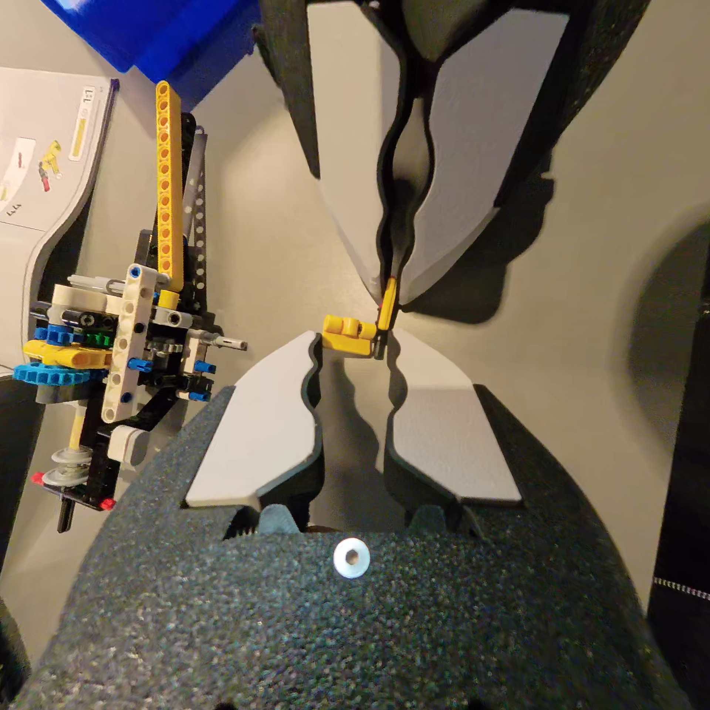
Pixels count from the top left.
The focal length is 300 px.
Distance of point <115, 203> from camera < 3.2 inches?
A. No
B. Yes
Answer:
A. No
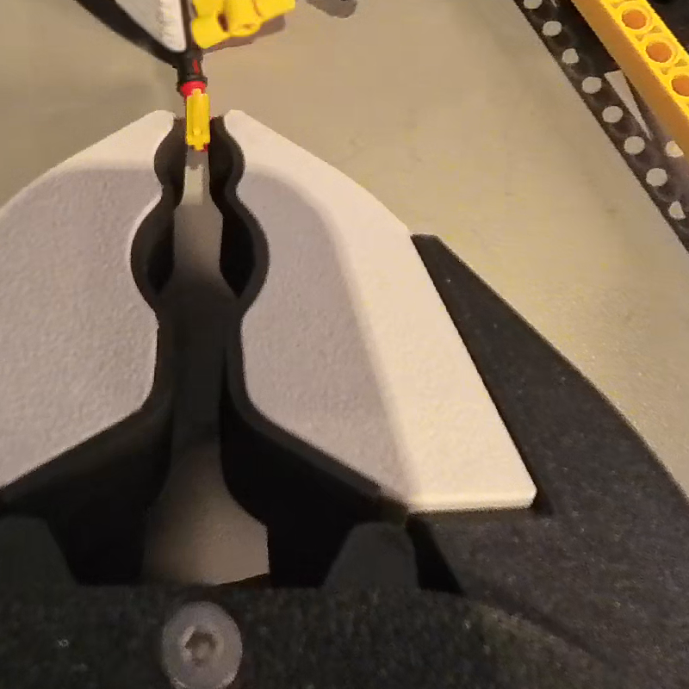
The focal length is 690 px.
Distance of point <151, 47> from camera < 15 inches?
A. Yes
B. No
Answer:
A. Yes
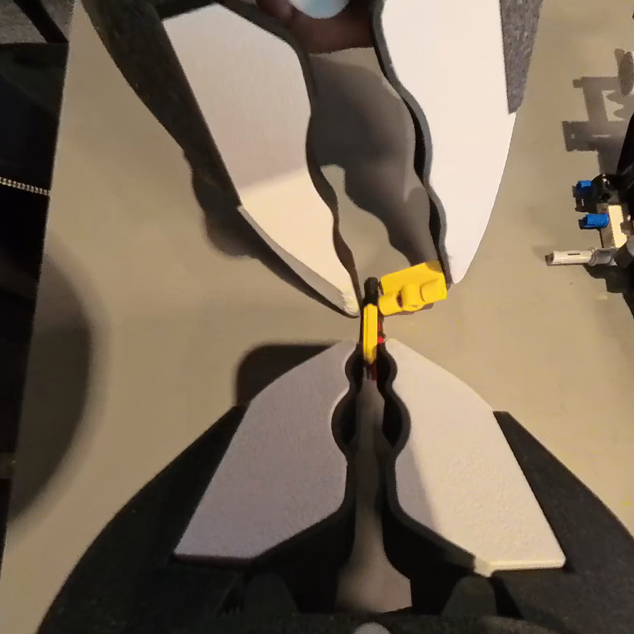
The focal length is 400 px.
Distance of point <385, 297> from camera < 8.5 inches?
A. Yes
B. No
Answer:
A. Yes
